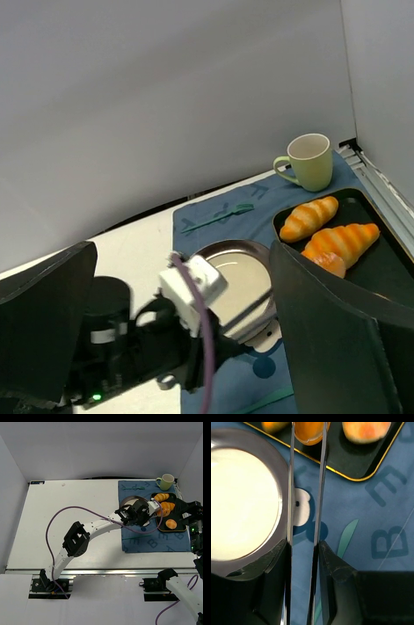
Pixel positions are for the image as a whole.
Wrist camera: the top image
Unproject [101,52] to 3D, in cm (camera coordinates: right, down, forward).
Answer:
(-19.9, -29.1, 64.3)

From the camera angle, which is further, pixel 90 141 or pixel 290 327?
pixel 90 141

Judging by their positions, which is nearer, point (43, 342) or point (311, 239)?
point (43, 342)

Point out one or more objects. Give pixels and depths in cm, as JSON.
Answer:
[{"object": "light green mug", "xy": [308, 162], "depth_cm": 67.9}]

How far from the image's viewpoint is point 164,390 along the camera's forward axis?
557mm

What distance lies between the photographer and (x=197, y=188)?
88.9 cm

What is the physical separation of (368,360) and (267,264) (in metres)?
0.568

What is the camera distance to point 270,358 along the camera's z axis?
527 millimetres

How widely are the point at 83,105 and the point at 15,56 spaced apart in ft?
0.479

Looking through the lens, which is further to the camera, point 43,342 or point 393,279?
point 393,279

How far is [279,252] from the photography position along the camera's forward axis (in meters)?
0.137

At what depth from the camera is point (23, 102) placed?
692 mm

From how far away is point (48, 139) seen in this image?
29.57 inches

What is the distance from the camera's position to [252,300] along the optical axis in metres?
0.600

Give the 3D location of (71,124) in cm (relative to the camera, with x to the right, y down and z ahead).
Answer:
(-29.4, -17.8, 73.3)

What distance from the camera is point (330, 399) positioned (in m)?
0.088

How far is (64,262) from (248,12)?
0.630m

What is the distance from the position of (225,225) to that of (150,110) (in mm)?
297
